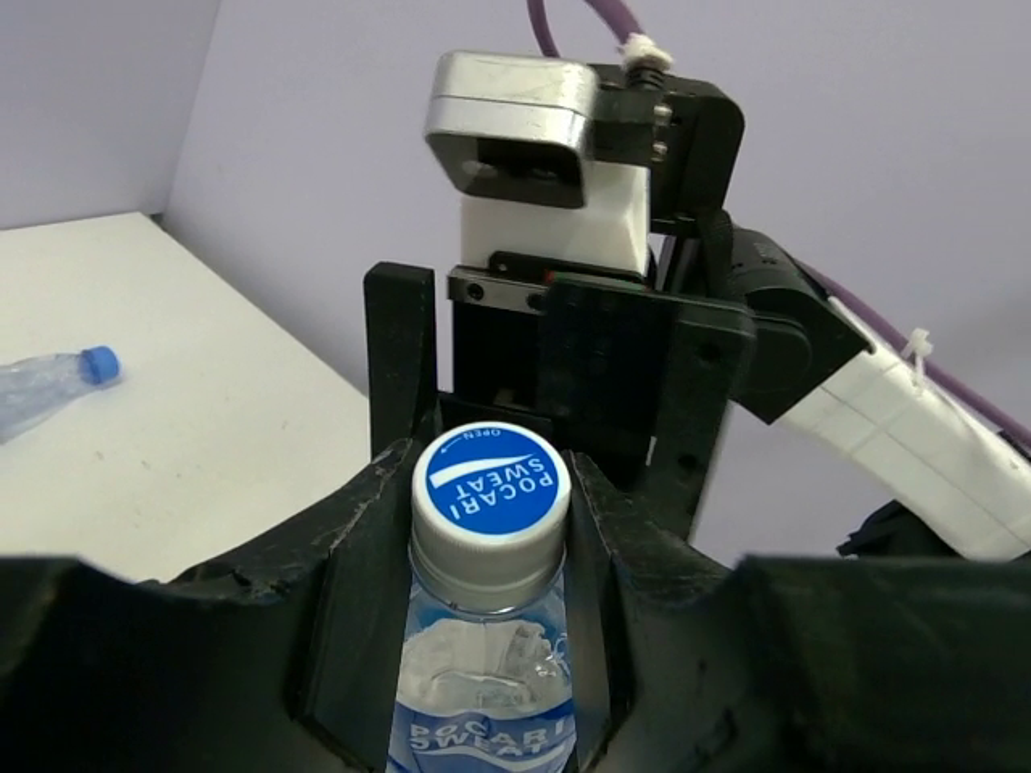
* **the bottle at x=485, y=688 depth estimate (mm):** 131
* **the cap at x=492, y=482 span across (mm):** 26
* **the cap at x=492, y=482 z-depth (mm):** 114
